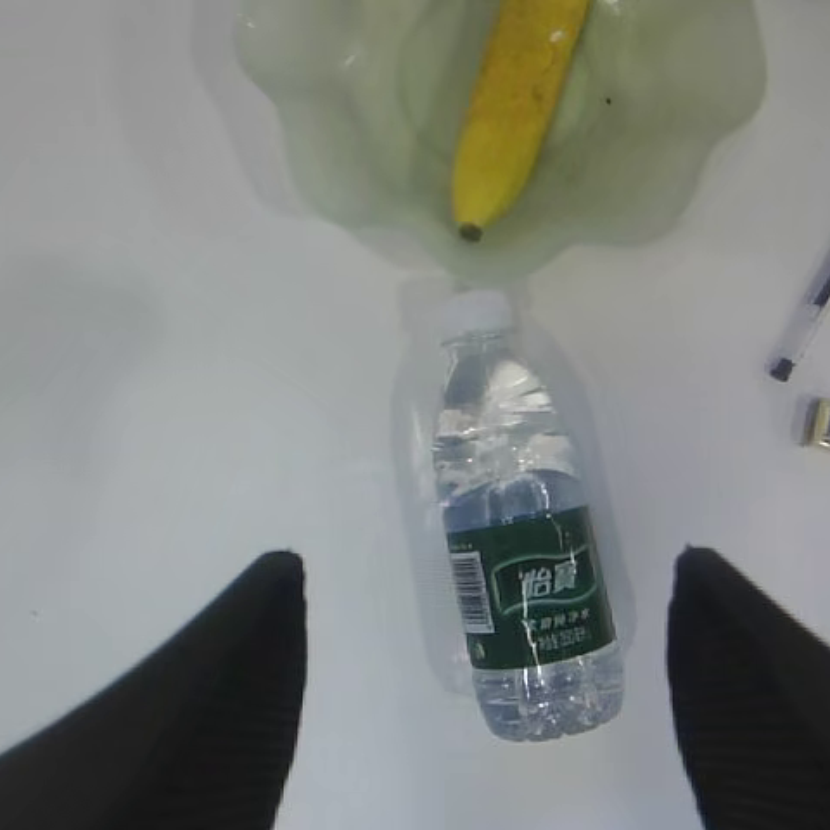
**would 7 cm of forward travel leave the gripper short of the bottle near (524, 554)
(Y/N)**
Y

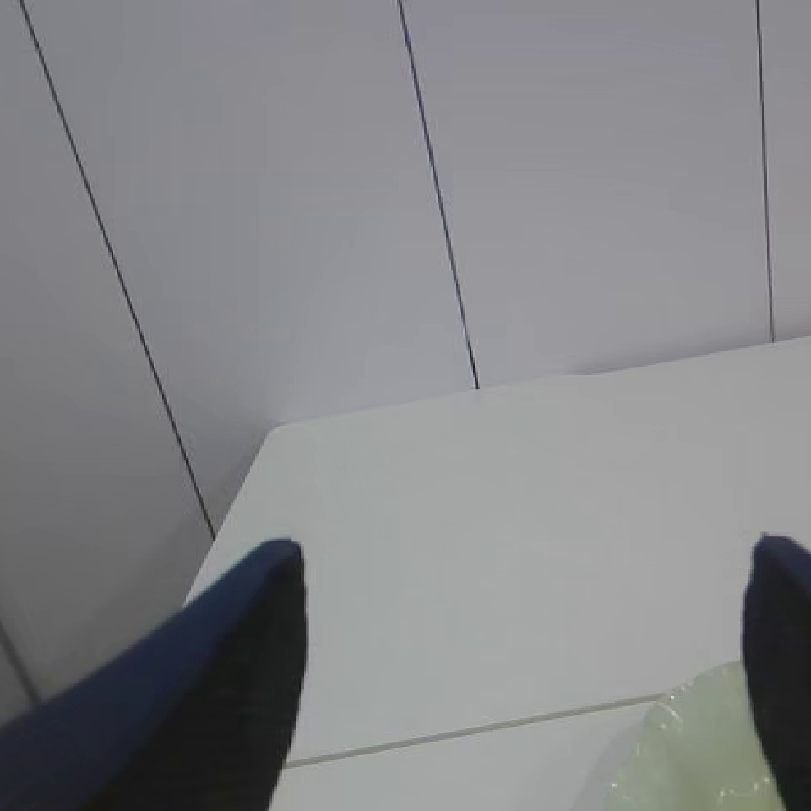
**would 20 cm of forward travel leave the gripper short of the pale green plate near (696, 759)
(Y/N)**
Y

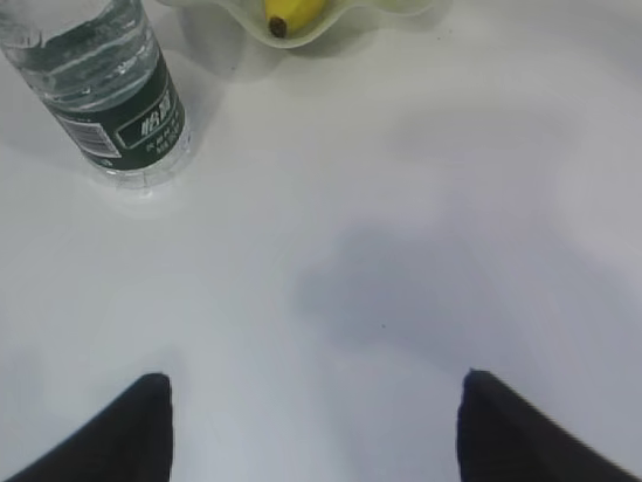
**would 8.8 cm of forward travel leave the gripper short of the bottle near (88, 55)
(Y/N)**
Y

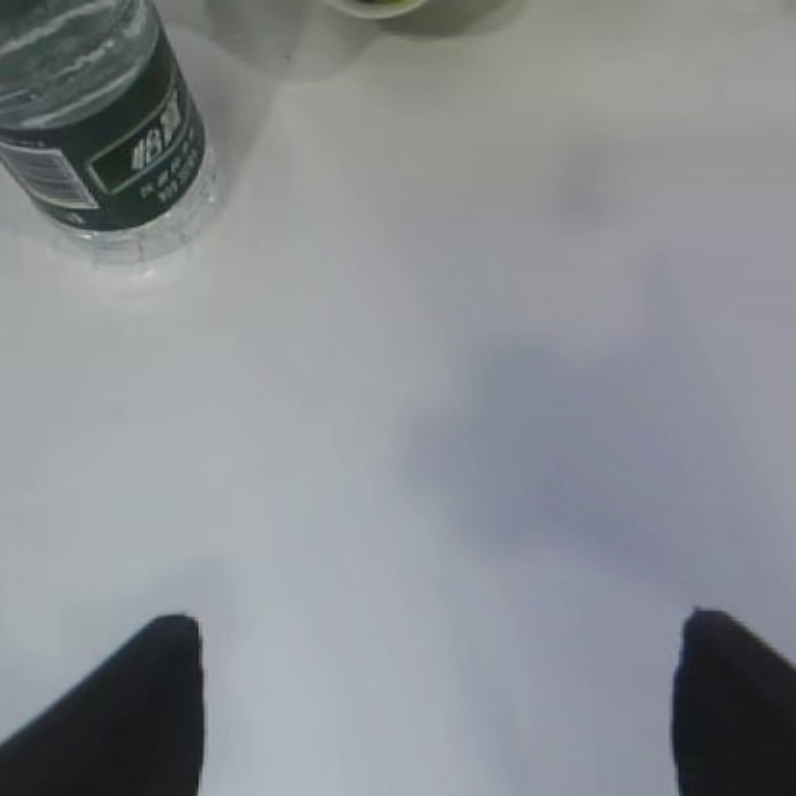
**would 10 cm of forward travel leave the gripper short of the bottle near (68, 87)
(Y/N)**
Y

